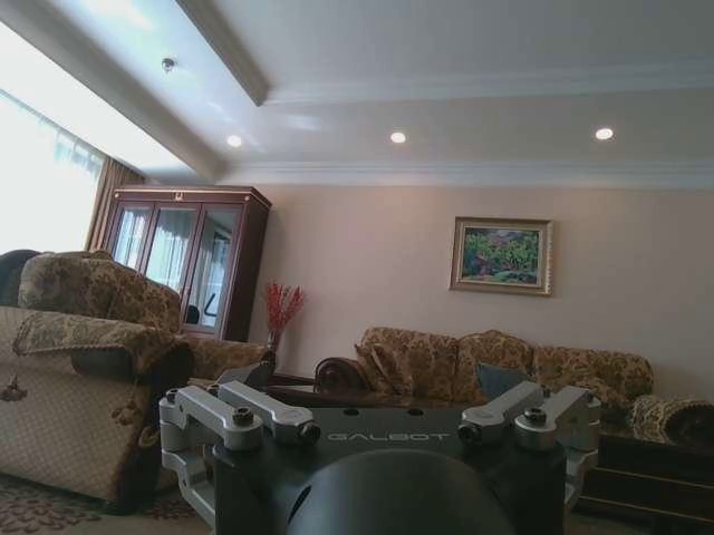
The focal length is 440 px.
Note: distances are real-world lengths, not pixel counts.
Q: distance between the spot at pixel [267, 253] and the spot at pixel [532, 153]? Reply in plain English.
It comes to 254 centimeters.

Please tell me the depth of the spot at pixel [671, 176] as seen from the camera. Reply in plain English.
Approximately 346 centimeters.

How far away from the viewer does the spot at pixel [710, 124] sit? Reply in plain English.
296 centimeters from the camera.

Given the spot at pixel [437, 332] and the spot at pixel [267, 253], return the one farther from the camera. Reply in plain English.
The spot at pixel [267, 253] is the more distant one.

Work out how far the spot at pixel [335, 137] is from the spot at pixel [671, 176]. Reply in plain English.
I get 275 centimeters.

